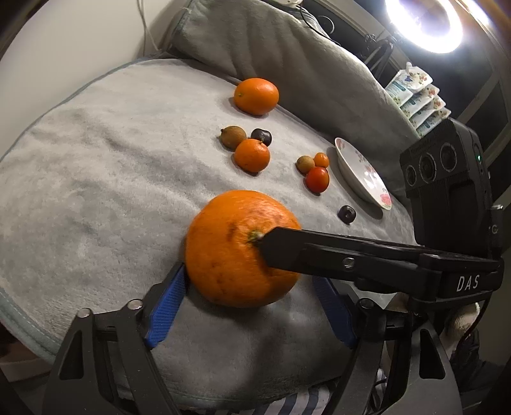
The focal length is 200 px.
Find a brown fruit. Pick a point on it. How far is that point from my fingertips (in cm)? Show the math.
Where the fingertips would meet: pixel (251, 263), depth: about 13.1 cm
Brown fruit: pixel (232, 137), depth: about 20.0 cm
Forward = object depth - fingertip depth = 20.0 - 13.1 = 6.9 cm
Right of the fingertips: about -2.0 cm
Down from the fingertips: about -11.5 cm
Distance = sqrt(forward^2 + right^2 + down^2) = sqrt(6.9^2 + (-2.0)^2 + (-11.5)^2) = 13.6 cm
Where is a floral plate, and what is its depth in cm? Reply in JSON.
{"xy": [351, 172], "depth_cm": 28.5}
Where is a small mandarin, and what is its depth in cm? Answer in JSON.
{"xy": [252, 155], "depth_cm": 18.7}
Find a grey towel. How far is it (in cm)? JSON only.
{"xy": [95, 191], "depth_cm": 10.2}
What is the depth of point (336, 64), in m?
0.27
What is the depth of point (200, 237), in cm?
9.5
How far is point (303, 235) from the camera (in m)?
0.08
